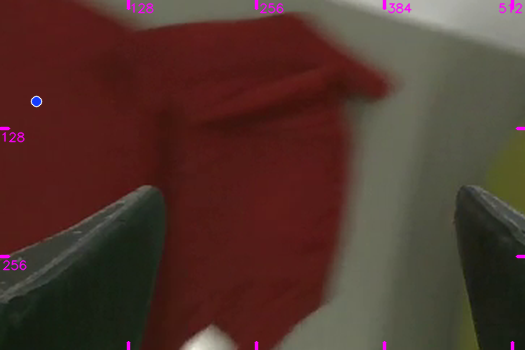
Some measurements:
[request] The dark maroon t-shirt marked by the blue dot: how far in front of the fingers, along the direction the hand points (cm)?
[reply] 21.9 cm
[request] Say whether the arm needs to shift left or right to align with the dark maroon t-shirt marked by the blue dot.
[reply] left
